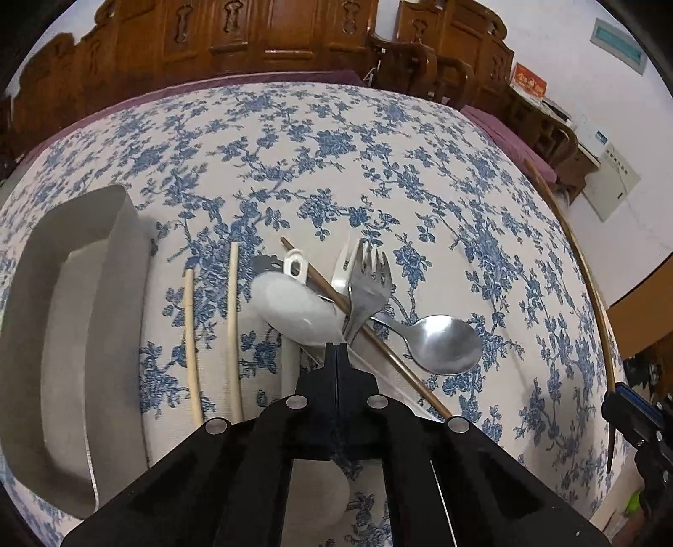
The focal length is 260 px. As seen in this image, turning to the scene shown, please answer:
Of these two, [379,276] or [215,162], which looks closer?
[379,276]

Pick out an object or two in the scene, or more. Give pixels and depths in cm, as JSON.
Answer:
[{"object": "steel fork", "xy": [370, 280], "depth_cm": 14.8}, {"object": "dark brown chopstick", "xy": [390, 358], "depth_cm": 15.3}, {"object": "steel spoon", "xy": [441, 343], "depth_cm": 15.2}, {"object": "white ceramic spoon", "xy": [294, 304], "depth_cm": 13.3}, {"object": "grey tray", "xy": [126, 261], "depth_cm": 12.2}]

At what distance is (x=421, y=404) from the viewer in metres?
0.142

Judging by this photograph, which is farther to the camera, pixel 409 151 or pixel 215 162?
pixel 409 151

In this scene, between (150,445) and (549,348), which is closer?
(150,445)

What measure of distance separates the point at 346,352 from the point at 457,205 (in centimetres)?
22.0

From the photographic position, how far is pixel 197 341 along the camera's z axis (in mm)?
140

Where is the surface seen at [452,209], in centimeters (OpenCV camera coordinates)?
(12.2, -8.0, 24.2)

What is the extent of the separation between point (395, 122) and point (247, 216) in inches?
11.84

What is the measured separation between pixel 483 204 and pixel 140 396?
368mm

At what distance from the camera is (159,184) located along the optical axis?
20.2cm

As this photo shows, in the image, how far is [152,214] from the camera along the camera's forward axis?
0.595ft

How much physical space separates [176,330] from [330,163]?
21.1 centimetres

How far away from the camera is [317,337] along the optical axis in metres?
0.132

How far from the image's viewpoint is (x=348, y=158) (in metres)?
0.256

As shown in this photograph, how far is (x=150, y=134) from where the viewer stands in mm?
254

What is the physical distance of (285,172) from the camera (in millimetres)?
229

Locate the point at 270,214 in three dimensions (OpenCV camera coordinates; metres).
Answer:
(-0.053, -0.058, 0.198)
